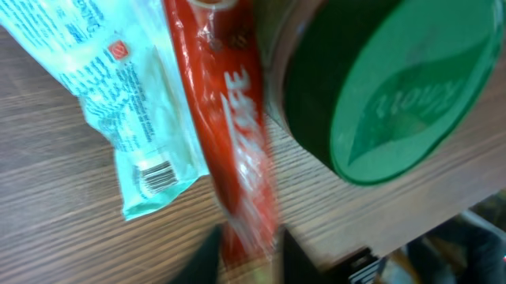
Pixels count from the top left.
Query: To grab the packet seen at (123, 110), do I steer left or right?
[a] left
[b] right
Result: a
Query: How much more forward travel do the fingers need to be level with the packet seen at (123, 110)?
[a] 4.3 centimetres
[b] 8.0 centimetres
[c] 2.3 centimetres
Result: a
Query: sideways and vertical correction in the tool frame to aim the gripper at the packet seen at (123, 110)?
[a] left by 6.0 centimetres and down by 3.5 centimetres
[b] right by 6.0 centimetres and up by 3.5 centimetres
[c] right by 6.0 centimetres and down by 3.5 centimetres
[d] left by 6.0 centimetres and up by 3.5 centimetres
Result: d
